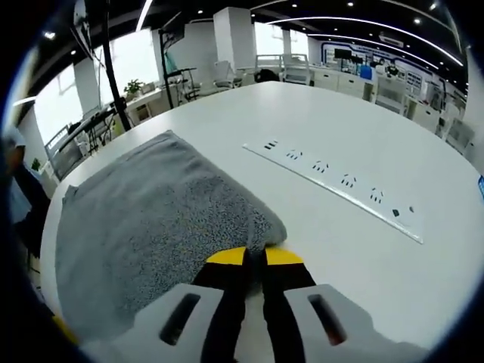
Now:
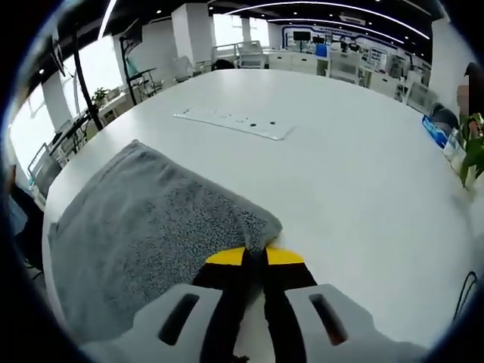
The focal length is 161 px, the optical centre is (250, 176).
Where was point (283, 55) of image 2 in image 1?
[330, 74]
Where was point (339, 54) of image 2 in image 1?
[384, 79]
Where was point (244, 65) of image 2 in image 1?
[289, 79]
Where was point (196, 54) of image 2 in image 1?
[237, 60]
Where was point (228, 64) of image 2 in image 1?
[272, 75]
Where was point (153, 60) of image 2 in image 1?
[192, 60]
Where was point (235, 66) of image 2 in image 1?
[280, 78]
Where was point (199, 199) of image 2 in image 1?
moved
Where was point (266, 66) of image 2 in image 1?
[311, 83]
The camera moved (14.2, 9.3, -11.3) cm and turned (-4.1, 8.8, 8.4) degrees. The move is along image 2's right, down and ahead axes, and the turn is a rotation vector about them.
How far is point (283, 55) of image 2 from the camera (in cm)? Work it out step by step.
Same point in image 1: (330, 74)
Lens distortion: too large to triangulate
Depth ≈ 192.3 cm
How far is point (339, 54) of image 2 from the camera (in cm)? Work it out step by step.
Same point in image 1: (384, 79)
Lens distortion: too large to triangulate
Depth ≈ 153.9 cm
